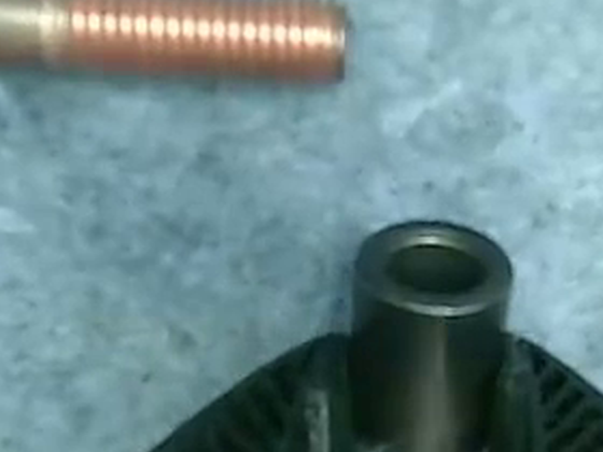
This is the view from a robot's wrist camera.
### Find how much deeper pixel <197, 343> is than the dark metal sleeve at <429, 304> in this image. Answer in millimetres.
Approximately 26 mm

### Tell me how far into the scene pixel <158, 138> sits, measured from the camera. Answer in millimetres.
Approximately 115 mm

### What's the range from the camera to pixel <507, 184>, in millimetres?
Approximately 111 mm

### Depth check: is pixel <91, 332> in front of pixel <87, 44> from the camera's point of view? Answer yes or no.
No

